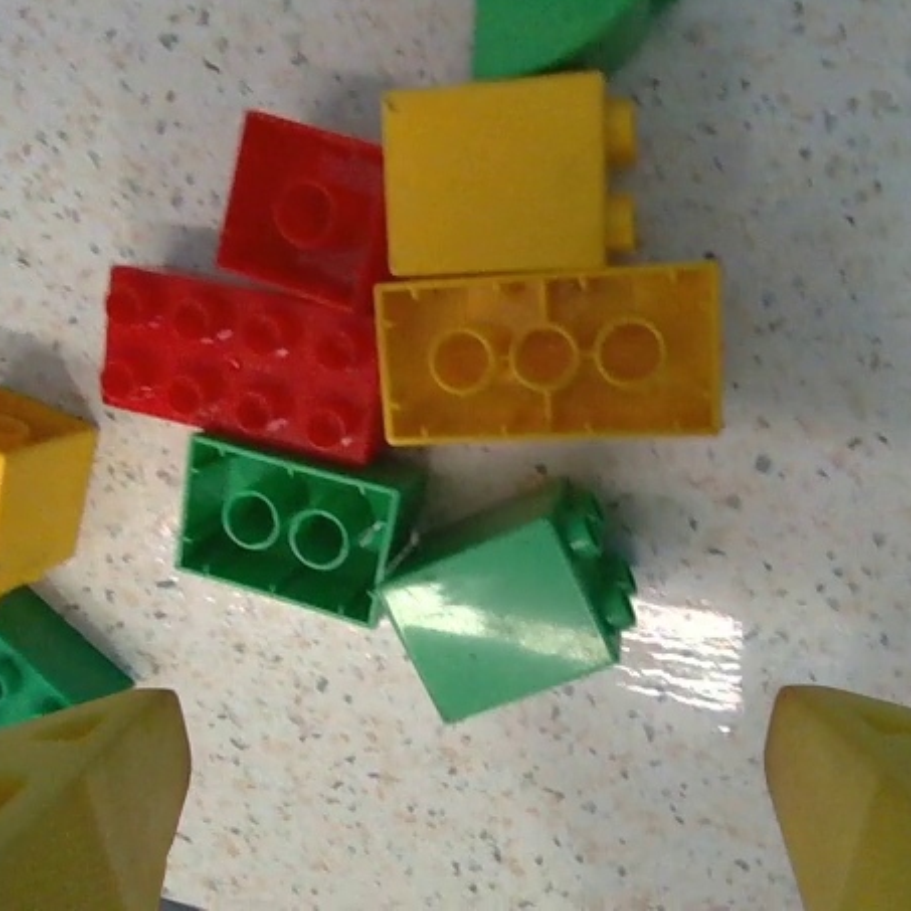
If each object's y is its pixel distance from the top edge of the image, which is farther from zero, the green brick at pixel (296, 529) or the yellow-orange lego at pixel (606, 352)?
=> the green brick
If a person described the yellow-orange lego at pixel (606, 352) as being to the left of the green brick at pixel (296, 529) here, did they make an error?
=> yes
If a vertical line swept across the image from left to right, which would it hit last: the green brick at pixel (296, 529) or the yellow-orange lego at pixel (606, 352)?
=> the yellow-orange lego
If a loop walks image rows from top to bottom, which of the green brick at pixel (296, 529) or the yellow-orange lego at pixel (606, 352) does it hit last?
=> the green brick
